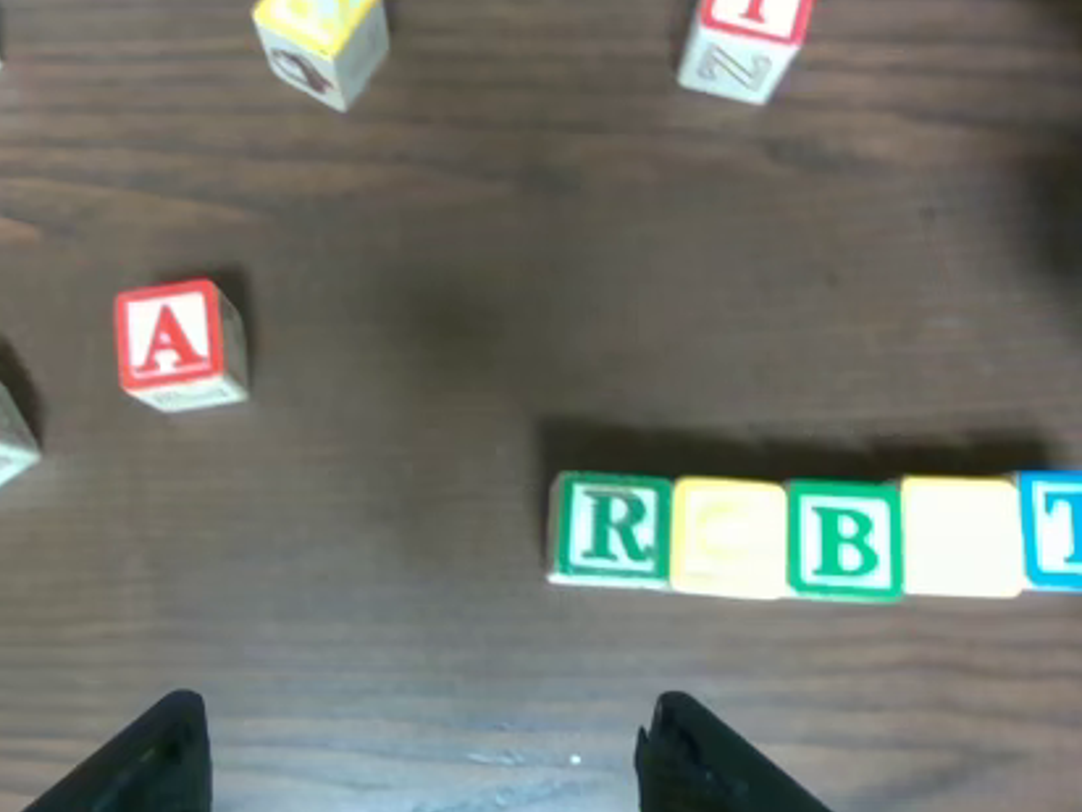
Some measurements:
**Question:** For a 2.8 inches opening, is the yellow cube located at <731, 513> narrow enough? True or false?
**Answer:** True

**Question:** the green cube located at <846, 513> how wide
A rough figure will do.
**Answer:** 1 inch

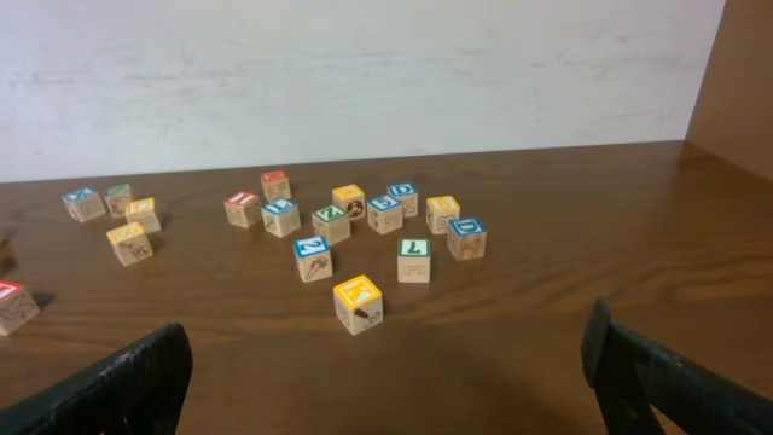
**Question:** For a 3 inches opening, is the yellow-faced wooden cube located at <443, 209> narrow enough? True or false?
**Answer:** True

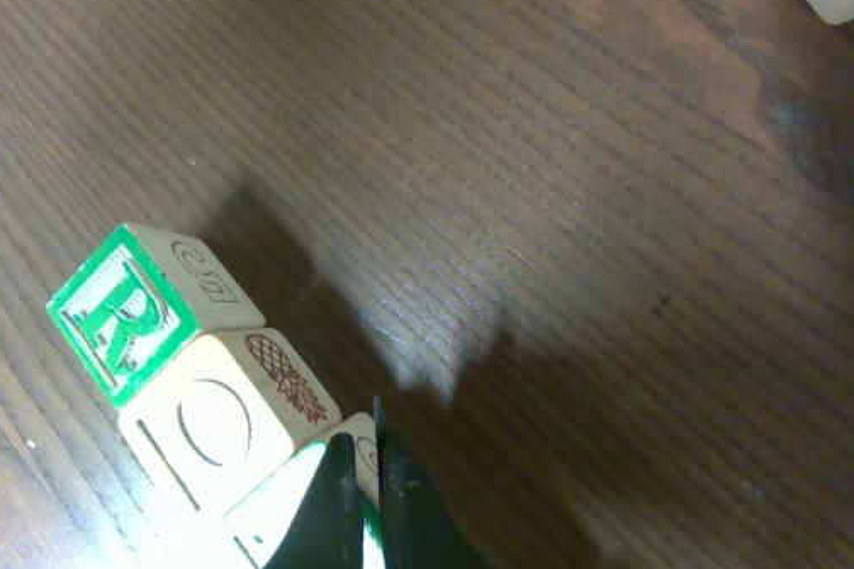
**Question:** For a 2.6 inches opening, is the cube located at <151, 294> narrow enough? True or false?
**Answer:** True

